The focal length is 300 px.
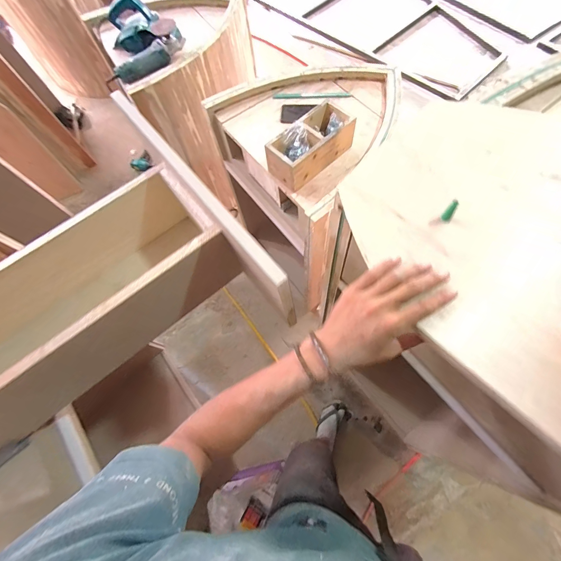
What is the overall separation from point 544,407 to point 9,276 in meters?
0.789

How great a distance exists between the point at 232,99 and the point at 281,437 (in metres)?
1.501

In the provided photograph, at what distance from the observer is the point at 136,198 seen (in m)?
0.567

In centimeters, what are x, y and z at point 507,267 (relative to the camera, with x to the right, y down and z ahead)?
(27.9, -1.7, 35.8)

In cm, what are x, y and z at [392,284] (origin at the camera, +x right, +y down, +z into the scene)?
(12.8, 0.4, 33.6)

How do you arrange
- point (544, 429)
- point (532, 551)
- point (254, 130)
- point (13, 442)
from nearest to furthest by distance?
point (544, 429), point (13, 442), point (254, 130), point (532, 551)

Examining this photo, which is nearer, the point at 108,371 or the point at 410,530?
the point at 108,371

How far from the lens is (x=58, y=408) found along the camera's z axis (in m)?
0.572

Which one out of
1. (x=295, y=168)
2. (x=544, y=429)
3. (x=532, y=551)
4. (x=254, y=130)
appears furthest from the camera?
(x=532, y=551)

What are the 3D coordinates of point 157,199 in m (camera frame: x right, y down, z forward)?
(-0.246, -0.163, 0.599)

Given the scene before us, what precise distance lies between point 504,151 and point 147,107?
1.182 meters

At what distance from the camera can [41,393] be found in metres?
0.518

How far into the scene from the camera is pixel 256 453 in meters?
1.503

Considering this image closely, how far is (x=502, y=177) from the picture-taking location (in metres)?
0.398

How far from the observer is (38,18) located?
1.848 meters

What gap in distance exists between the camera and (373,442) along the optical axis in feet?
4.621

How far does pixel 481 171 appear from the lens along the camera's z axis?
1.328 ft

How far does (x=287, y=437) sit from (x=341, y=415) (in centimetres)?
30.4

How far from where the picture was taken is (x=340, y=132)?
0.832 m

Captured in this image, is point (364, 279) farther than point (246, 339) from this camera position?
No

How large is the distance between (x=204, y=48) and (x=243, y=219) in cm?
89.6

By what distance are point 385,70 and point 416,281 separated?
40.29 inches

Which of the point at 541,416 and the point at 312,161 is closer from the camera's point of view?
the point at 541,416
